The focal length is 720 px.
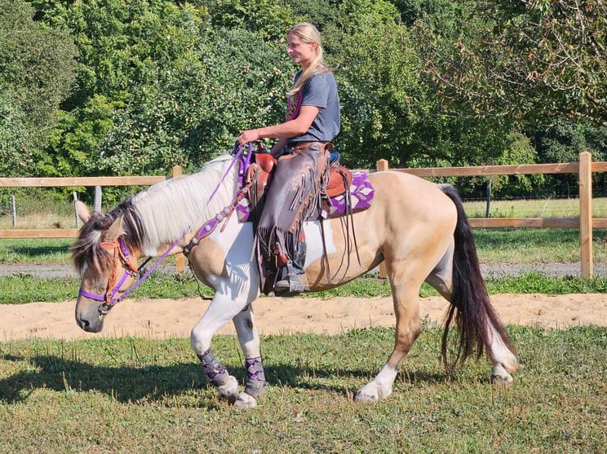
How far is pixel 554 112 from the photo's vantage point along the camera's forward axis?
15.0 metres

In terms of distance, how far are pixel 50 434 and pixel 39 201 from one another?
92.1 ft

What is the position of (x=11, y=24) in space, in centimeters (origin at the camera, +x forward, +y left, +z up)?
(3598, 1460, 1013)

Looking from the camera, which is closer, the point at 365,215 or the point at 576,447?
the point at 576,447

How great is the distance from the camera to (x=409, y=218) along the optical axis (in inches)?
219

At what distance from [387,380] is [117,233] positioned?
232 centimetres

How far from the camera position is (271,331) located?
851 cm

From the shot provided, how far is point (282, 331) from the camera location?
8260 millimetres

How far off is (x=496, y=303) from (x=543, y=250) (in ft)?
18.3

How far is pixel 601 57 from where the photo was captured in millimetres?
13173

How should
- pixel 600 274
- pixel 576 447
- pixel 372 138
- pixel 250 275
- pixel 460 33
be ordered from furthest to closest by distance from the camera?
pixel 372 138 → pixel 460 33 → pixel 600 274 → pixel 250 275 → pixel 576 447

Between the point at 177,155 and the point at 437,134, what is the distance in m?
17.4

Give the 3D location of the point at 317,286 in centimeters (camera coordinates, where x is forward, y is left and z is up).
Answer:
(570, -11, -47)

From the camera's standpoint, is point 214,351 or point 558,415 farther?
point 214,351

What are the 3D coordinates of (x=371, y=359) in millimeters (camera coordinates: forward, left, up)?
(6672, -633, -1236)

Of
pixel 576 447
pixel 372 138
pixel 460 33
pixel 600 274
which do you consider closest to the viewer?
pixel 576 447

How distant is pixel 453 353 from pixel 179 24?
1511 inches

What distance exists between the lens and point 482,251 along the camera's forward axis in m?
14.8

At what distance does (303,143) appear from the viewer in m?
5.49

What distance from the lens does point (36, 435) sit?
16.1 feet

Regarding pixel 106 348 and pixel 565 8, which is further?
pixel 565 8

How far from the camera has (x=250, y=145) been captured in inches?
219

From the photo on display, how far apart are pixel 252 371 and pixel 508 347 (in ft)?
6.78
